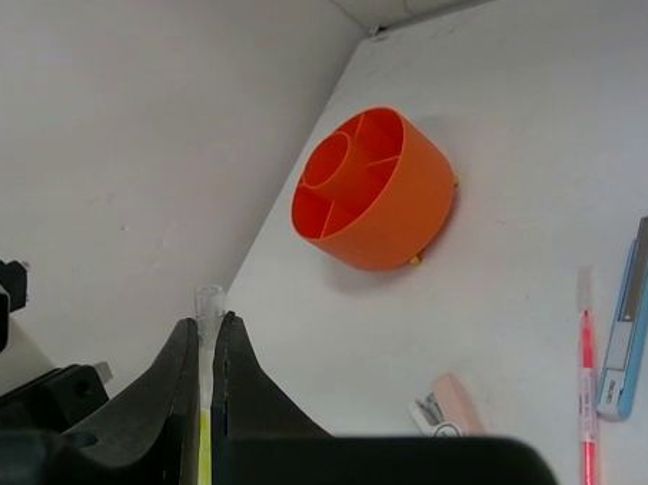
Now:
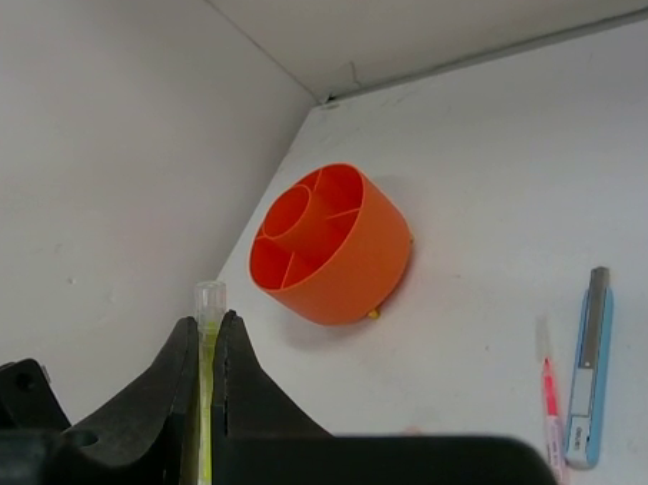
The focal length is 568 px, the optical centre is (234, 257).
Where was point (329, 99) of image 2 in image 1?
[379, 30]
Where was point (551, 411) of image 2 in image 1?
[586, 363]
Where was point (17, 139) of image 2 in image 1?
[64, 93]
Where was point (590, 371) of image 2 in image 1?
[629, 324]
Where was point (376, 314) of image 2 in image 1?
[418, 260]
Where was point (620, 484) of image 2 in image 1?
out of view
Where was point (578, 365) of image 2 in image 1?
[618, 318]
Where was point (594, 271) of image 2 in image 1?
[644, 219]
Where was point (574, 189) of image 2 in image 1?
[630, 129]
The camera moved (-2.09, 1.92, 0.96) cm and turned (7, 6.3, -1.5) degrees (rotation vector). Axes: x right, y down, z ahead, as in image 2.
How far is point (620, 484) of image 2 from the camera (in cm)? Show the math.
Same point in image 1: out of view, so can't triangulate
Depth by eye ≈ 32.4 cm
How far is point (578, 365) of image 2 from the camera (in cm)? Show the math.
Same point in image 1: (618, 318)
Lens distortion: small
With the camera's turn undone = (618, 318) rotated by (-7, -6.3, 1.5) degrees = (537, 392)
Parallax in x = 537 − 578 = -41 px
Pixels from centre = 537 − 234 = 303 px
Depth = (focal length × move right − pixels from centre × move ahead) / parallax = (568 × (-2.09) − 303 × 0.96) / (-41) = (-1187.12 − 290.88) / (-41) = -1478 / (-41) = 36.0 cm
